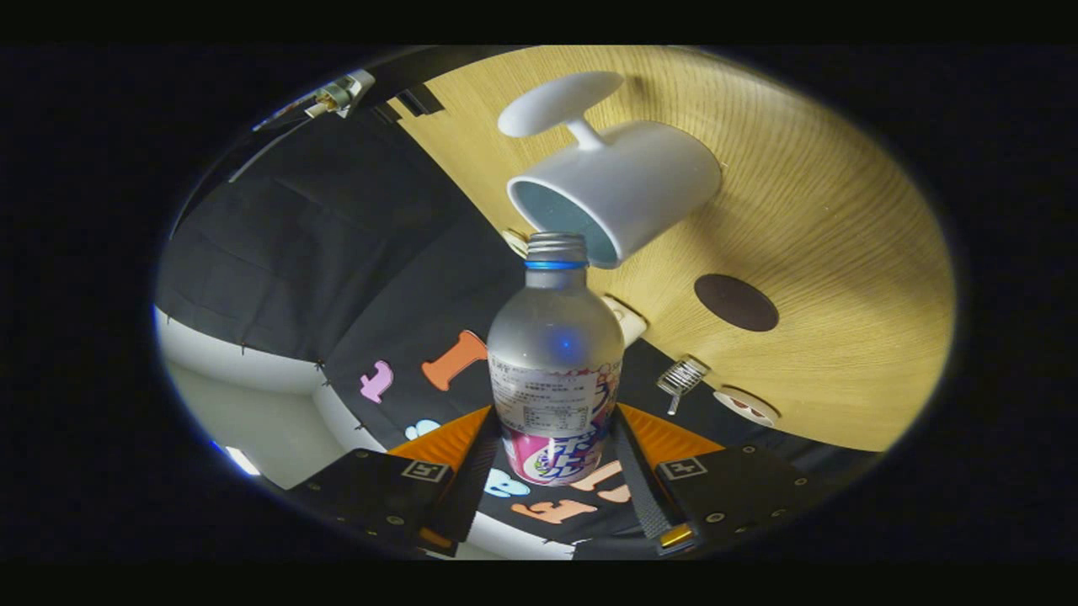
How wide must the gripper open to fit around the frosted bottle? [inches]
Answer:
2.3 inches.
Which is nearer in depth, the frosted bottle or the round dark brown coaster?
Answer:
The frosted bottle.
